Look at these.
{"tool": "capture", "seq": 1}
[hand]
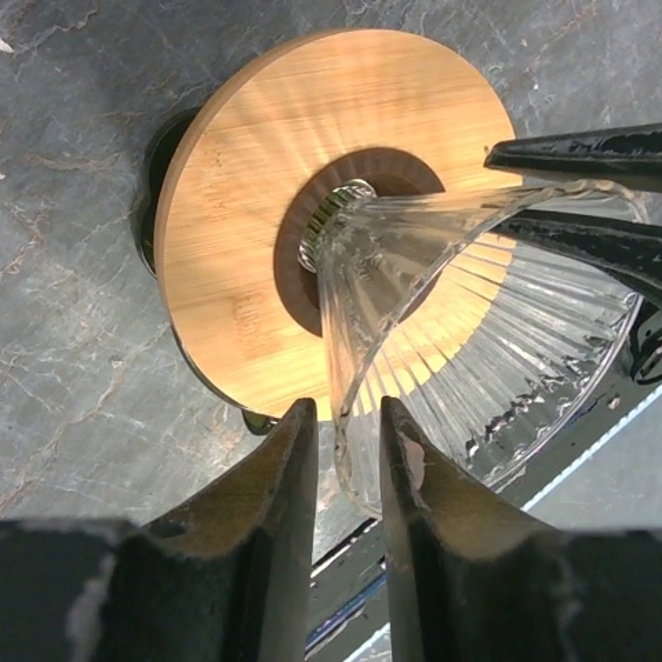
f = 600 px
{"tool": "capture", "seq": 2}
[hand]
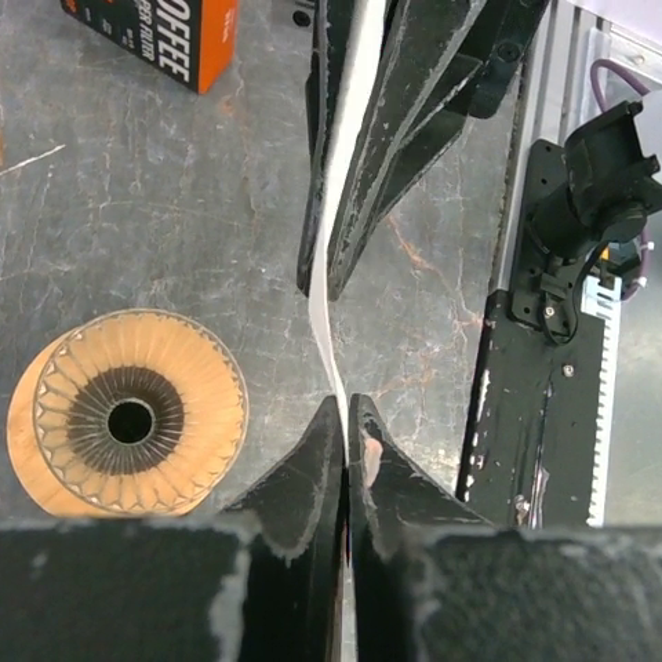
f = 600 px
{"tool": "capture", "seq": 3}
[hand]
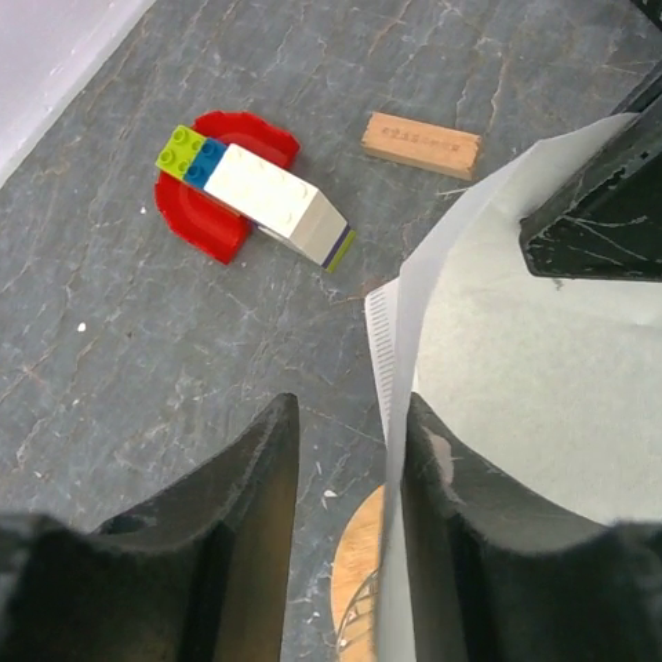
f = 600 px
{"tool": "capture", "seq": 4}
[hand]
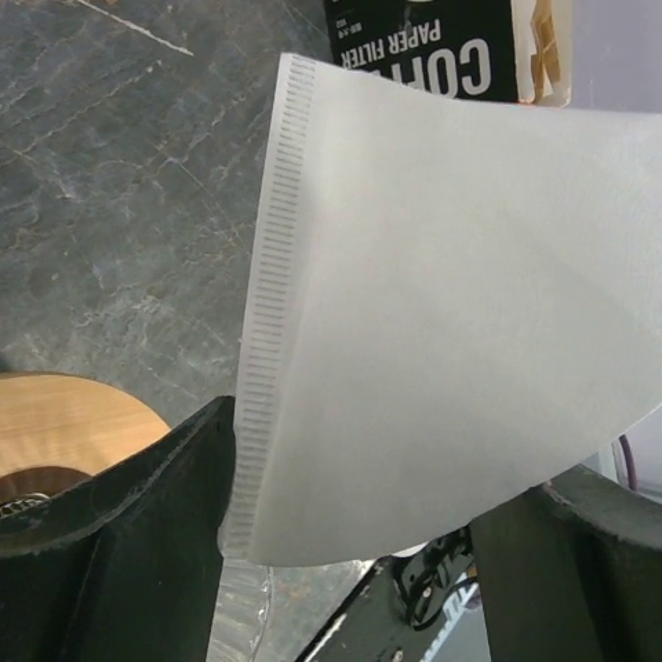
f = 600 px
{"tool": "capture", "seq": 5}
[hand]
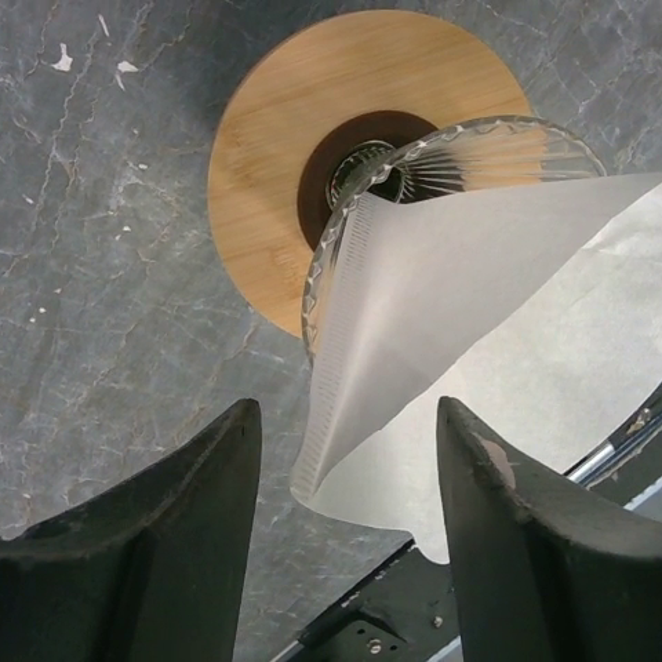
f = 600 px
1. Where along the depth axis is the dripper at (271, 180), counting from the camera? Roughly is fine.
Seen from the camera, the dripper at (271, 180) lies at a depth of 8 inches.
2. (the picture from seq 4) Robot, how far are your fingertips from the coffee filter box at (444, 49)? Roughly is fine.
The Euclidean distance from the gripper fingertips to the coffee filter box at (444, 49) is 10 inches.
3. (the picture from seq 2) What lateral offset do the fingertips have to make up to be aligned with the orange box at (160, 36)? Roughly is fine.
The side offset from the fingertips to the orange box at (160, 36) works out to 6 inches left.
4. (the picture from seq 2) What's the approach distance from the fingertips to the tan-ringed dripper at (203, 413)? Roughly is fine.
The axial distance from the jaws to the tan-ringed dripper at (203, 413) is 4 inches.
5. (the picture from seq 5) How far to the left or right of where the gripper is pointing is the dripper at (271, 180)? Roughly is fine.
To be in line with the dripper at (271, 180), the fingertips should slide 1 inch left.
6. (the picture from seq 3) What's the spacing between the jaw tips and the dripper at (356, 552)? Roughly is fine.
The separation between the fingertips and the dripper at (356, 552) measures 6 inches.
